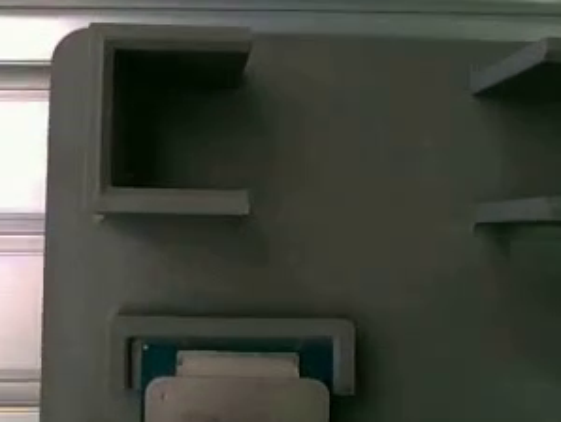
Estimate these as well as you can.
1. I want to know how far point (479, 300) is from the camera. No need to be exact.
Approximately 20 cm
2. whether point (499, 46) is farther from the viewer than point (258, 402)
Yes
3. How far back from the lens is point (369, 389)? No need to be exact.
Approximately 19 cm
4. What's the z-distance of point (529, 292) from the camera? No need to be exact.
Approximately 20 cm
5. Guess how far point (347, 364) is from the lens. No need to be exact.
Approximately 18 cm
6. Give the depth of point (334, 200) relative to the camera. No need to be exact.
Approximately 19 cm
